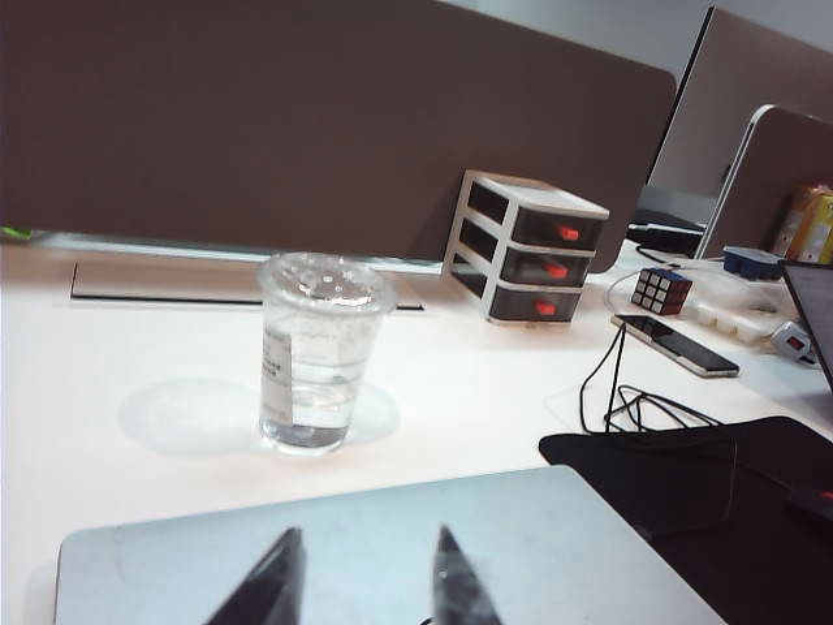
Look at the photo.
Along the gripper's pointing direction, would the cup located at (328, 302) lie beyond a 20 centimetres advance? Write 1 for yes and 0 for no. 1
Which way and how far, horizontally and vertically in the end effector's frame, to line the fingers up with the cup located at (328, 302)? 5.5 centimetres to the left, 9.1 centimetres down
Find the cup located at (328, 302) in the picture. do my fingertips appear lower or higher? lower
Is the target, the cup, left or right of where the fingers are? left
